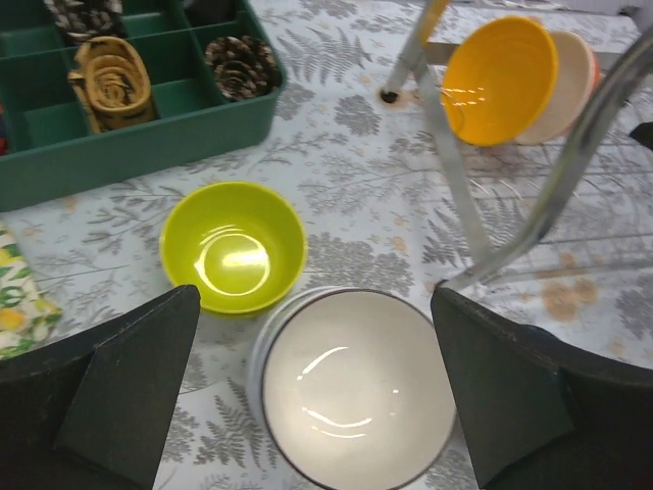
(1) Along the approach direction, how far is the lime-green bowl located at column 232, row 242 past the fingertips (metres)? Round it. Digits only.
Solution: 0.15
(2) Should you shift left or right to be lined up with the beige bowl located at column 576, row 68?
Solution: right
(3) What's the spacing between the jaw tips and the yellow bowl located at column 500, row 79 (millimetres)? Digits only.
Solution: 388
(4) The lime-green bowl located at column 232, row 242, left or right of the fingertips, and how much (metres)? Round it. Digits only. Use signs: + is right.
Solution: -0.08
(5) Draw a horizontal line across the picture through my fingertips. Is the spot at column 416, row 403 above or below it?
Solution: below
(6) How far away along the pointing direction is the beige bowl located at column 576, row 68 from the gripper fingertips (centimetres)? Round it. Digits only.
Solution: 31
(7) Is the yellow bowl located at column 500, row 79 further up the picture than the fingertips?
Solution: yes
